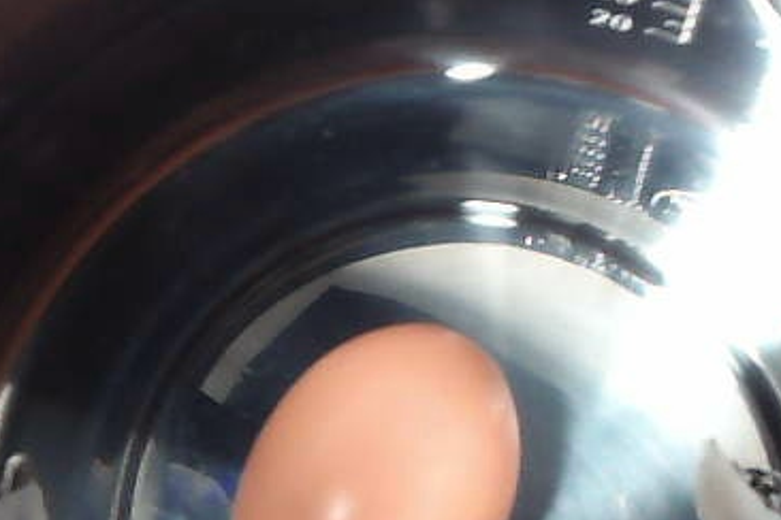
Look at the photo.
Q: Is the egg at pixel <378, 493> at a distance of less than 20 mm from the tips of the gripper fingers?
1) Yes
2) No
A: 1
